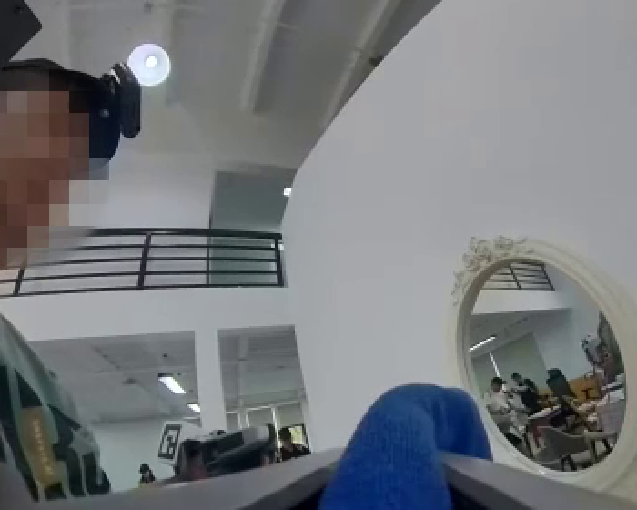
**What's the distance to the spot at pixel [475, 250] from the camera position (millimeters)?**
661

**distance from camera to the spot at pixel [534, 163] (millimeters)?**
563

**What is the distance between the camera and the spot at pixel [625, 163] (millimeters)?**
346

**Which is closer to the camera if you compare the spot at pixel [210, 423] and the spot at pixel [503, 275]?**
spot at pixel [503, 275]

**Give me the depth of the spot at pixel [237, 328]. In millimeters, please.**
2737

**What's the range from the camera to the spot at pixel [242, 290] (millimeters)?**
3008

